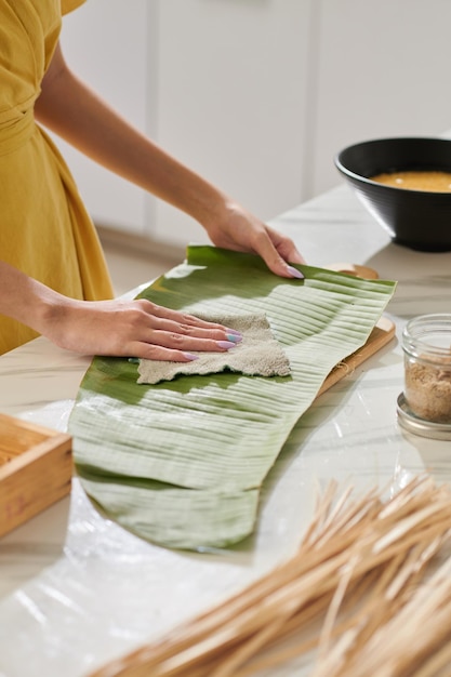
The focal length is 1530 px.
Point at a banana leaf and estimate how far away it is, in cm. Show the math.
Pixel: (212, 417)
Edges: (111, 515), (332, 271)
Apparent size = √((332 - 111)² + (515 - 271)²) = 329 px
True size ≈ 31.0 cm
Distance from the camera = focal length × true size / apparent size = 1530 × 31.0 / 329 = 144.2 cm
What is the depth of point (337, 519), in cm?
128.4
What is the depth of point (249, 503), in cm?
132.2
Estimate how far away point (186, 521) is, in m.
1.304
